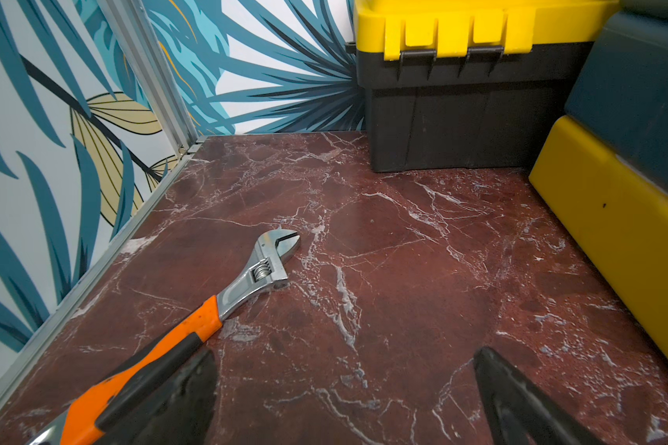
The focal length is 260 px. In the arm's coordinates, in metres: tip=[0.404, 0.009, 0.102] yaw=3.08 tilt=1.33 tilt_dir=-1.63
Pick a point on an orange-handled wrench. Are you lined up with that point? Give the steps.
Orange-handled wrench: pixel (116, 395)
Going straight down, the gripper lands at: (347, 427)
Error right in the picture ~ -0.141 m
Error up in the picture ~ 0.012 m
Picture right, in the arm's axes = (cos(yaw), sin(yaw)) = (cos(3.08), sin(3.08)) = (-0.998, 0.062)
Picture up, in the arm's axes = (-sin(yaw), cos(yaw)) = (-0.062, -0.998)
Move = error right * picture right + error up * picture up = -0.141 * (-0.998, 0.062) + 0.012 * (-0.062, -0.998) = (0.140, -0.021) m
New position = tip + move = (0.404, 0.009) + (0.140, -0.021) = (0.544, -0.012) m
Distance to move = sqrt(0.140**2 + (-0.021)**2) = 0.142 m
Lined up (within 0.02 m)? 0.142 >= 0.02, so no
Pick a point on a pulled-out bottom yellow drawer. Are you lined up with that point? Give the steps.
Pulled-out bottom yellow drawer: pixel (651, 247)
Going straight down, the gripper lands at: (347, 427)
Error right in the picture ~ 0.202 m
Error up in the picture ~ 0.076 m
Picture right, in the arm's axes = (cos(yaw), sin(yaw)) = (cos(3.08), sin(3.08)) = (-0.998, 0.062)
Picture up, in the arm's axes = (-sin(yaw), cos(yaw)) = (-0.062, -0.998)
Move = error right * picture right + error up * picture up = 0.202 * (-0.998, 0.062) + 0.076 * (-0.062, -0.998) = (-0.206, -0.063) m
New position = tip + move = (0.404, 0.009) + (-0.206, -0.063) = (0.198, -0.054) m
Distance to move = sqrt((-0.206)**2 + (-0.063)**2) = 0.215 m
Lined up (within 0.02 m)? 0.215 >= 0.02, so no
